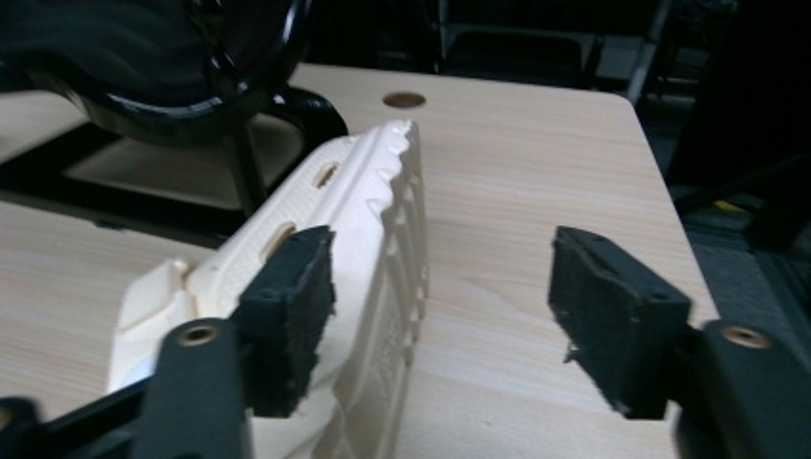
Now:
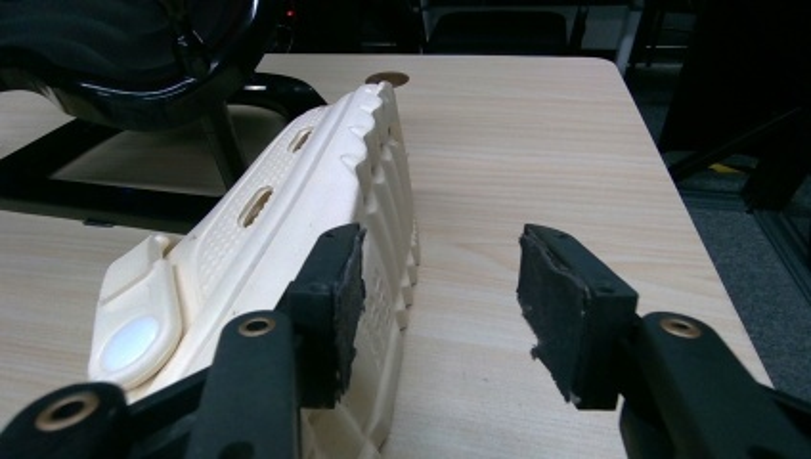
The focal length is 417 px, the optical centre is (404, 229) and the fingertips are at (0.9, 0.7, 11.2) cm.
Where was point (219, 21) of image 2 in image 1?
[249, 40]
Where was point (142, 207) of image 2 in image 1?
[156, 215]
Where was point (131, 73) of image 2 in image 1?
[159, 88]
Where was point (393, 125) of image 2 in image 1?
[415, 163]
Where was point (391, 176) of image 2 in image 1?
[410, 215]
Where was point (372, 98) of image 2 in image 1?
[399, 139]
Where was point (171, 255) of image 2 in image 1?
[189, 282]
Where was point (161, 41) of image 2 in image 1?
[191, 57]
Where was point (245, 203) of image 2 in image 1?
[268, 238]
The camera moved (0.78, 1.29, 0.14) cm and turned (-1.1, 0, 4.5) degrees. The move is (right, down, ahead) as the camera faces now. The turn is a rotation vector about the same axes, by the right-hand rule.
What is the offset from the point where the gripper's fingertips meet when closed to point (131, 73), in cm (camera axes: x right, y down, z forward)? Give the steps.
Match in image 1: (159, 88)
Lens distortion: small
Corrected for the turn = (159, 88) rotated by (1.1, 0, -4.5) degrees = (147, 99)
Disparity in y = 99 - 73 = 26 px
Pixels from centre = 99 - 229 = -130 px
Depth = (focal length * move down - pixels from centre * move ahead) / disparity = (417 * 1.29 - (-130) * 0.14) / 26 = (537.93 - (-18.2)) / 26 = 556.13 / 26 = 21.4 cm
Right of the camera ~ -14.2 cm
Down from the camera ~ -8.1 cm
Offset = (right, down, depth) - fingertips = (-14.2, -8.1, 21.4) - (0.9, 0.7, 11.2) = (-15.1, -8.8, 10.2) cm
Would closing now pinch that exact spot? no
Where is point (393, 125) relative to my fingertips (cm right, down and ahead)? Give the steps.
Match in image 1: (415, 163)
Lens distortion: small
Corrected for the turn = (415, 163) rotated by (1.1, 0, -4.5) degrees = (409, 154)
Disparity in y = 154 - 125 = 29 px
Pixels from centre = 154 - 229 = -75 px
Depth = (focal length * move down - pixels from centre * move ahead) / disparity = (417 * 1.29 - (-75) * 0.14) / 29 = (537.93 - (-10.5)) / 29 = 548.43 / 29 = 18.9 cm
Right of the camera = (x - centre x) * depth / focal length = (393 - 404) * 18.9 / 417 = -0.5 cm
Down from the camera = (y - centre y) * depth / focal length = (125 - 229) * 18.9 / 417 = -4.7 cm
Offset = (right, down, depth) - fingertips = (-0.5, -4.7, 18.9) - (0.9, 0.7, 11.2) = (-1.4, -5.4, 7.7) cm
Would closing now pinch that exact spot? no
